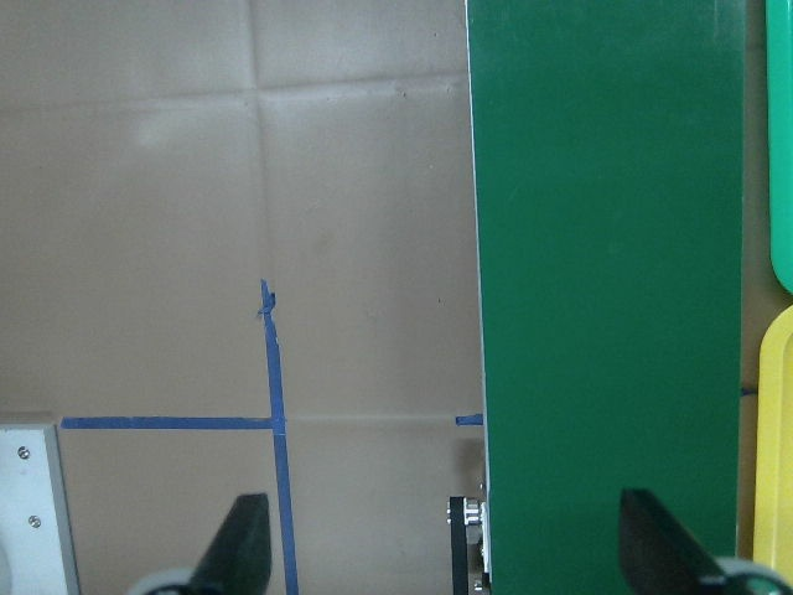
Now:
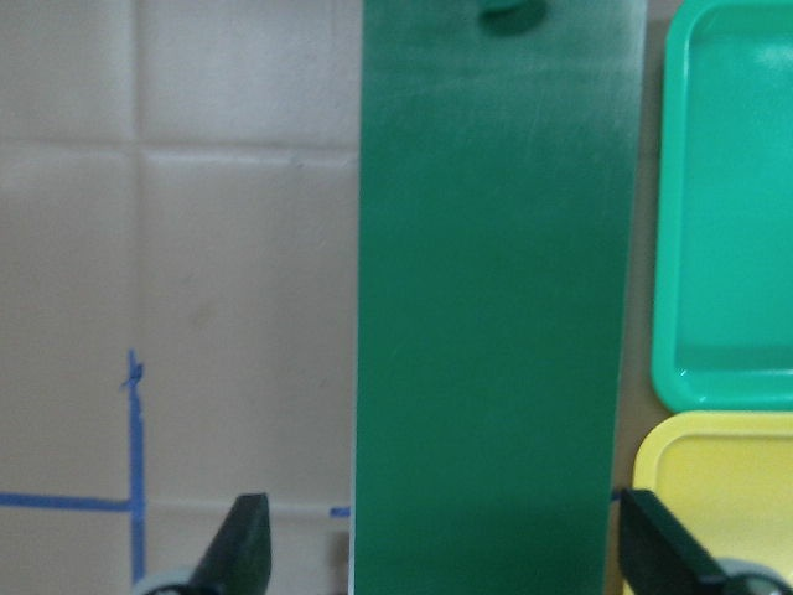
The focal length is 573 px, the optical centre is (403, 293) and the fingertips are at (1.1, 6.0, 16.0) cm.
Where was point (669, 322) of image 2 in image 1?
[786, 207]
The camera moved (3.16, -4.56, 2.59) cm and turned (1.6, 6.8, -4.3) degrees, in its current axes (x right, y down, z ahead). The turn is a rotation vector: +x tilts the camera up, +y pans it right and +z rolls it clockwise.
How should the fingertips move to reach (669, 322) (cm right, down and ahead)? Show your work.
Same point in image 1: (786, 207)
Lens distortion: small
With the camera's turn undone = (786, 207) rotated by (-1.6, -6.8, 4.3) degrees = (698, 253)
Disparity in y = 253 - 322 = -69 px
Pixels from centre = 253 - 293 = -40 px
Depth = (focal length * move down - pixels from centre * move ahead) / disparity = (573 * (-4.56) - (-40) * 2.59) / (-69) = (-2612.88 - (-103.6)) / (-69) = -2509.28 / (-69) = 36.4 cm
Right of the camera = (x - centre x) * depth / focal length = (669 - 403) * 36.4 / 573 = 16.9 cm
Down from the camera = (y - centre y) * depth / focal length = (322 - 293) * 36.4 / 573 = 1.8 cm
Offset = (right, down, depth) - fingertips = (16.9, 1.8, 36.4) - (1.1, 6.0, 16.0) = (15.8, -4.2, 20.4) cm
Would the fingertips close on that exact spot? no
